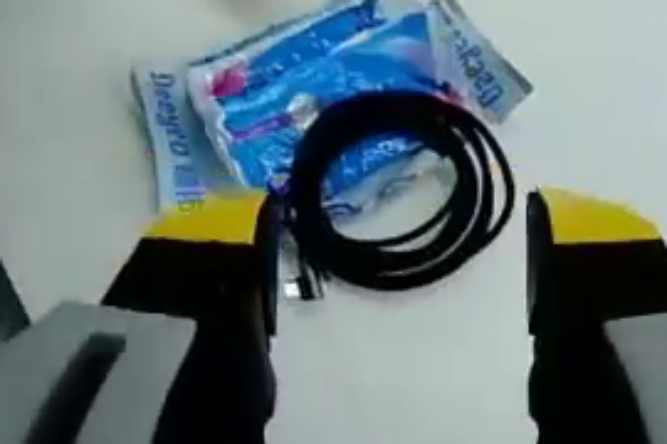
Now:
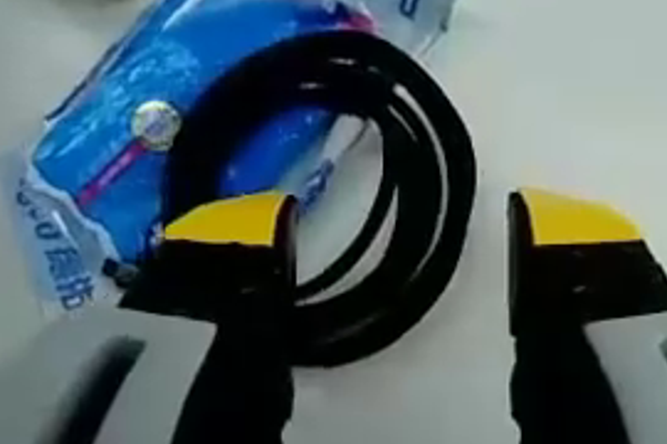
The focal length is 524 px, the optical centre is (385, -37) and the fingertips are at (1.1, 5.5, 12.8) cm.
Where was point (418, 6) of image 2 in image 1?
[492, 103]
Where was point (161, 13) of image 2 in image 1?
[316, 31]
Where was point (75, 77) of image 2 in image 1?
[221, 40]
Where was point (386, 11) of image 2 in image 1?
[470, 96]
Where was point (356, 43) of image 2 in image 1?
[450, 110]
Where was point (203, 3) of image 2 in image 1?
[361, 45]
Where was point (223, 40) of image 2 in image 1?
[365, 74]
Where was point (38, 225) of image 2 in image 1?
[172, 142]
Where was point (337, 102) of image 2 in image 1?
[425, 141]
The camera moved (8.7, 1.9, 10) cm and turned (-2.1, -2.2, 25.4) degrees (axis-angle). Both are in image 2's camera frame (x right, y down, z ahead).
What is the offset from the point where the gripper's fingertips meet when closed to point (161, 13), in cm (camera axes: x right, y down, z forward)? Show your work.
In image 1: (316, 31)
Lens distortion: too large to triangulate
Estimated depth ≈ 19.7 cm
Right of the camera ≈ -9.0 cm
Down from the camera ≈ 2.0 cm
Offset = (right, down, depth) − fingertips = (-9.0, 2.0, 19.7) − (1.1, 5.5, 12.8) = (-10.1, -3.5, 6.9) cm
Between the fingers? no
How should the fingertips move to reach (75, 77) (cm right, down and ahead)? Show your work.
In image 1: (221, 40)
Lens distortion: too large to triangulate
Estimated depth ≈ 25.3 cm
Right of the camera ≈ -17.5 cm
Down from the camera ≈ 6.5 cm
Offset = (right, down, depth) − fingertips = (-17.5, 6.5, 25.3) − (1.1, 5.5, 12.8) = (-18.6, 1.0, 12.5) cm
Between the fingers? no
